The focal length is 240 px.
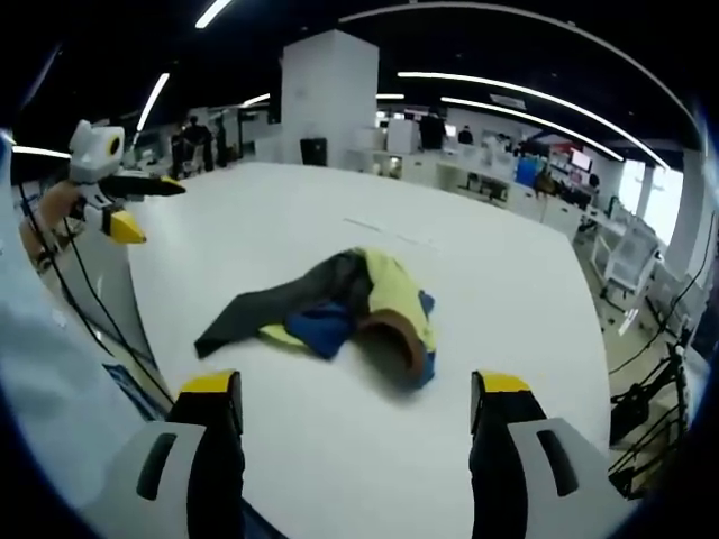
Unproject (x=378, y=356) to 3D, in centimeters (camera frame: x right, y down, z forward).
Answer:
(2.9, 11.1, 29.1)

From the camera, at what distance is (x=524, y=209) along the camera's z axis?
1.758 meters

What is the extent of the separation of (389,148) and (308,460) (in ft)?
9.050

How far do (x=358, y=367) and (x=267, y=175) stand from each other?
4.200 feet

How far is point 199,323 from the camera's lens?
31.2 cm

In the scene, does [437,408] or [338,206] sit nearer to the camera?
[437,408]

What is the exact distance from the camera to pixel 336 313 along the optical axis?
32.5 cm

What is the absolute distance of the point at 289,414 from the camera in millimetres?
216

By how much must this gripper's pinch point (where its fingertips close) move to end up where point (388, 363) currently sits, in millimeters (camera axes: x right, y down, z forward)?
(30, 62, 154)

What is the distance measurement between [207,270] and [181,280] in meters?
0.064

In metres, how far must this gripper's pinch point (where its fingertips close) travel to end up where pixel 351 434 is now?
0.135

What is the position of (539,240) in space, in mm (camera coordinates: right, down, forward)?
(640, -102, 641)

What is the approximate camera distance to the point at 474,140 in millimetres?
5107

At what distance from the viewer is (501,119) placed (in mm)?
4389

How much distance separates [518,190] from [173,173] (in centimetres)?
612.2

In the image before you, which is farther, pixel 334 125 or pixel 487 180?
pixel 487 180

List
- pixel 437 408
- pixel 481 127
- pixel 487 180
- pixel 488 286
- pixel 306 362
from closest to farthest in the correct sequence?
pixel 437 408, pixel 306 362, pixel 488 286, pixel 487 180, pixel 481 127

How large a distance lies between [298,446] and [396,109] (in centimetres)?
693.6

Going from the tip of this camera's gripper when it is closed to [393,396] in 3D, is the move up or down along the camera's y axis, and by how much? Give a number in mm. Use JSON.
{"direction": "down", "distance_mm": 88}

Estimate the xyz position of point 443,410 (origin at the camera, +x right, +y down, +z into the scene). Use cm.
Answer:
(9.9, 15.8, 22.1)

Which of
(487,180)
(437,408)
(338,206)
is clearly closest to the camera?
(437,408)

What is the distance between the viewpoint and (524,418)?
0.054 metres

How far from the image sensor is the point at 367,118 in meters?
2.979

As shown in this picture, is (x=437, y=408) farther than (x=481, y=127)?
No

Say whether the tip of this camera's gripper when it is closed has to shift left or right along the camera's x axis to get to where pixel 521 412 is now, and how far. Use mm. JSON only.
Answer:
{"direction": "right", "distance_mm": 48}

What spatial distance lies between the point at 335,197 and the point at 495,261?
1.959 ft

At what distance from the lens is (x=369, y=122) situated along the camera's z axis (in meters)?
3.020
